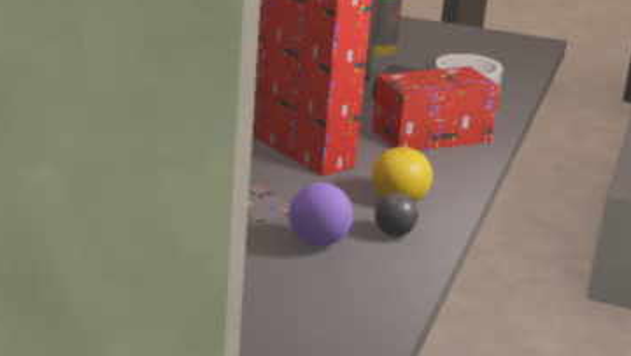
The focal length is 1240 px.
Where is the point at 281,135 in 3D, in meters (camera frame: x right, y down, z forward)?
(-0.042, -0.052, 1.531)

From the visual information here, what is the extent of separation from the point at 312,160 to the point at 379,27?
44.1 centimetres

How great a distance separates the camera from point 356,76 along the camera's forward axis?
145.9cm

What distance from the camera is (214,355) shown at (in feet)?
1.889

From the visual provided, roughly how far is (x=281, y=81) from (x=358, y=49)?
0.113 metres

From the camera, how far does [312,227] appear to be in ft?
4.241

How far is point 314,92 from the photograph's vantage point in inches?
57.53

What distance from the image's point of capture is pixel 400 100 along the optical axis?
154.4 centimetres

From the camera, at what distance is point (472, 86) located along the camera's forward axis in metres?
1.575

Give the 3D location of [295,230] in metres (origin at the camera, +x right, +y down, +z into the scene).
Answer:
(-0.021, 0.055, 1.310)

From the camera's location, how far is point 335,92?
1.446 m

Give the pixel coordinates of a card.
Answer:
[265,204]

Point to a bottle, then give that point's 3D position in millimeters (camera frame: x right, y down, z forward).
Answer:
(388, 2), at (106, -258, 1855)

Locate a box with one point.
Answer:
(435,107)

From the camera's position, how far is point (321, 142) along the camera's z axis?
4.830 ft
